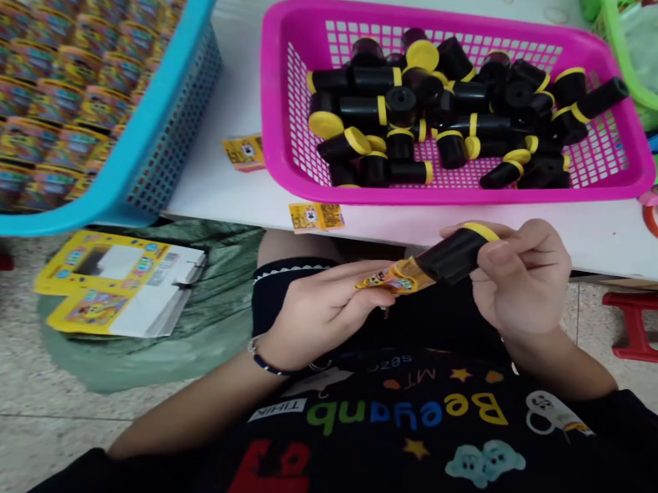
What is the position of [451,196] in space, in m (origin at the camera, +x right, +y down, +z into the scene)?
(0.095, -0.054, 0.200)

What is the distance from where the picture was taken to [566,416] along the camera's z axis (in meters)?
0.137

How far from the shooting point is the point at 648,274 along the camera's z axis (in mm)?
218

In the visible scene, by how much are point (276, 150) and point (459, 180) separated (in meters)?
0.198

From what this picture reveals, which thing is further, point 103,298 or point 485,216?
point 103,298

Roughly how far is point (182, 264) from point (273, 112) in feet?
2.200

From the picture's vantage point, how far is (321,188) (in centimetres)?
22.1

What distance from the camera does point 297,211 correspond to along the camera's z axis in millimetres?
317

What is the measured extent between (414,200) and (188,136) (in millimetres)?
251

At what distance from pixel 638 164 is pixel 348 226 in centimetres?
30.5

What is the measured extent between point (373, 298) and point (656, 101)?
400 mm

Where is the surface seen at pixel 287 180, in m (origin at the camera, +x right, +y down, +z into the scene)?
(-0.027, -0.063, 0.225)

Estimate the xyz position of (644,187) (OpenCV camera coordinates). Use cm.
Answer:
(28.5, -7.9, 17.5)

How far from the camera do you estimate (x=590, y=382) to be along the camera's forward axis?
0.172m

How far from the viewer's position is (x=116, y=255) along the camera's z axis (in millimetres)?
845

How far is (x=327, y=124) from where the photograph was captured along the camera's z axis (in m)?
0.280

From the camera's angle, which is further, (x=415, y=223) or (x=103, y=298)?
(x=103, y=298)

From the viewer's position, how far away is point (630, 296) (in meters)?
0.722

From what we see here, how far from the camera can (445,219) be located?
28.5 centimetres

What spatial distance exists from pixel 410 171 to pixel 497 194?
112 millimetres
